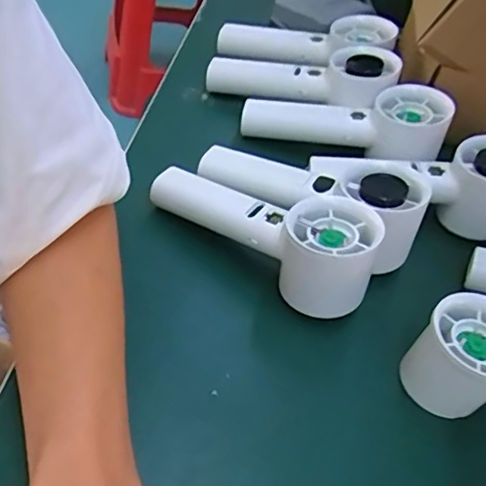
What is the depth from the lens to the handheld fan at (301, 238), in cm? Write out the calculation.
Opposite edges: (149, 193), (384, 237)
Real span across the view ≈ 15.6 cm
Span in the image = √((384 - 149)² + (237 - 193)²) = 239 px
Focal length ≈ 550 px
Depth = focal length · real span / span in the image = 550 · 15.6 / 239 = 35.9 cm
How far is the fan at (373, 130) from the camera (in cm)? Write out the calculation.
Opposite edges: (240, 122), (451, 122)
Real span across the view ≈ 17.0 cm
Span in the image = 451 - 240 = 211 px
Depth = focal length · real span / span in the image = 550 · 17.0 / 211 = 44.3 cm
